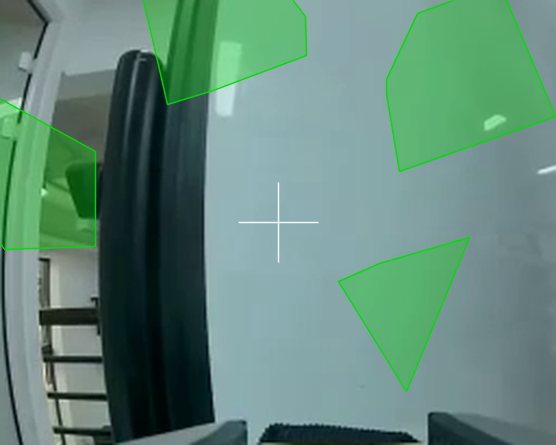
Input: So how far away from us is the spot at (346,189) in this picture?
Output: ~5.7 in
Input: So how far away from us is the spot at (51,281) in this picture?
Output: ~155.7 in
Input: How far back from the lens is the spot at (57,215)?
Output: ~150.5 in
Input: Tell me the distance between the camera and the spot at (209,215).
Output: ~5.3 in
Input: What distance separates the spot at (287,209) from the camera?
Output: ~5.5 in
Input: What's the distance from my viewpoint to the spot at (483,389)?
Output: ~5.3 in
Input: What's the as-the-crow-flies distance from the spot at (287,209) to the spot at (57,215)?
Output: ~181.3 in
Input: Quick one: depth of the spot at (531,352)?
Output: ~5.7 in
